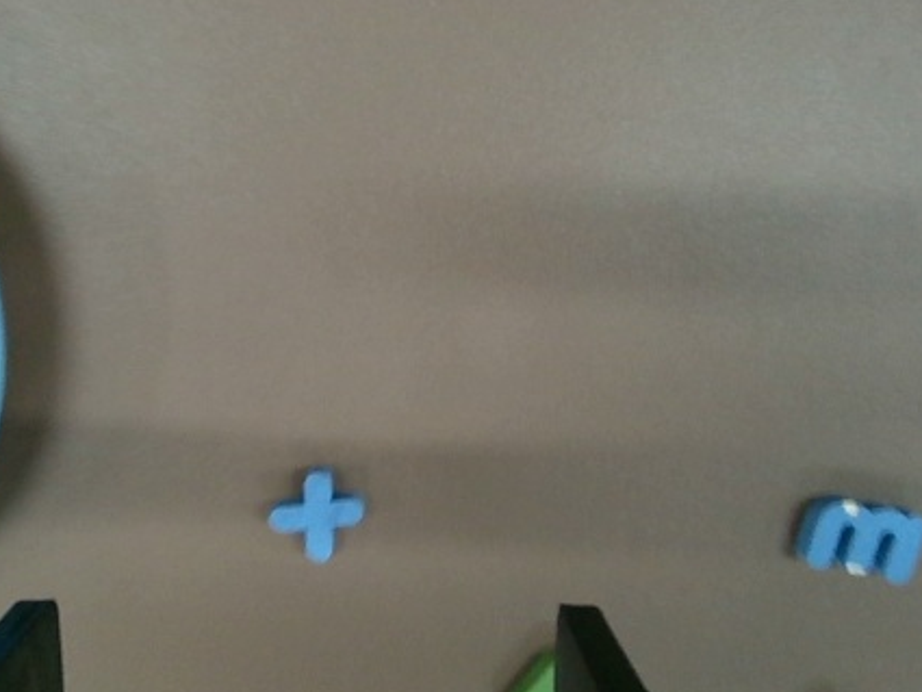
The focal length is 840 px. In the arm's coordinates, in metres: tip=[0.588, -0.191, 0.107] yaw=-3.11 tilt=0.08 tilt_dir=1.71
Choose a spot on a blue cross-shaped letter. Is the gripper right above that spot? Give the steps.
Blue cross-shaped letter: at (322, 510)
Going straight down, the gripper lands at: (325, 474)
Offset right in the image ≈ -0.001 m
Offset up in the image ≈ -0.012 m
Image right, in the arm's axes = (cos(yaw), sin(yaw)) = (cos(-3.11), sin(-3.11)) = (-1.000, -0.032)
Image up, in the arm's axes = (-sin(yaw), cos(yaw)) = (0.032, -1.000)
Move = offset right * image right + offset up * image up = -0.001 * (-1.000, -0.032) + (-0.012) * (0.032, -1.000) = (0.001, 0.012) m
Target = tip + move = (0.588, -0.191) + (0.001, 0.012) = (0.589, -0.179) m
Length of the move = sqrt(0.001^2 + 0.012^2) = 0.012 m
Lined up (within 0.02 m)? 0.012 < 0.02, so yes
